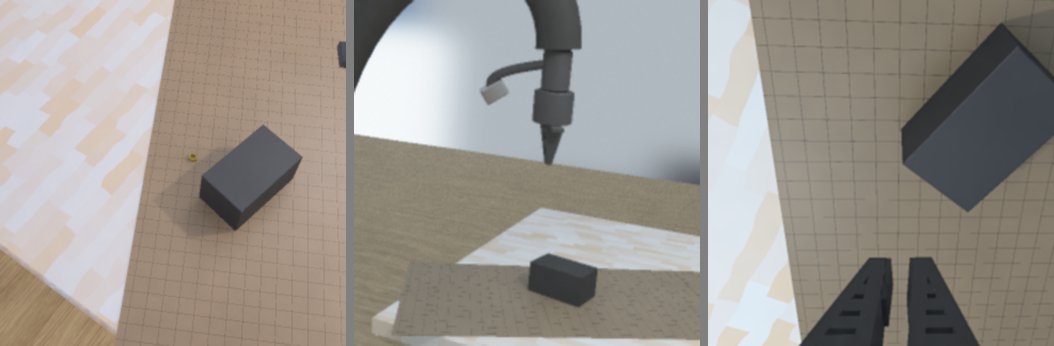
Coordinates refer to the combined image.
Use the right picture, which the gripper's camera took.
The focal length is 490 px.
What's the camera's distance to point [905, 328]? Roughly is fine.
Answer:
466 millimeters
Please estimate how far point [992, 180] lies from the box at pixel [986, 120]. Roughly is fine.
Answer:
44 millimeters
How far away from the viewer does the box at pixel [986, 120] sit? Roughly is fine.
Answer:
296 millimeters
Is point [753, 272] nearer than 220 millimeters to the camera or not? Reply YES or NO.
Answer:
NO
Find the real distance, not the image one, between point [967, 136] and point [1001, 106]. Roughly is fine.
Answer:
29 millimeters
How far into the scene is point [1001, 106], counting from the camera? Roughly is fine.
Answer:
292 millimeters
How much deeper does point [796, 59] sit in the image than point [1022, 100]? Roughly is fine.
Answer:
47 millimeters
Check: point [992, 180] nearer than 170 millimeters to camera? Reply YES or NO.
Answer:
NO
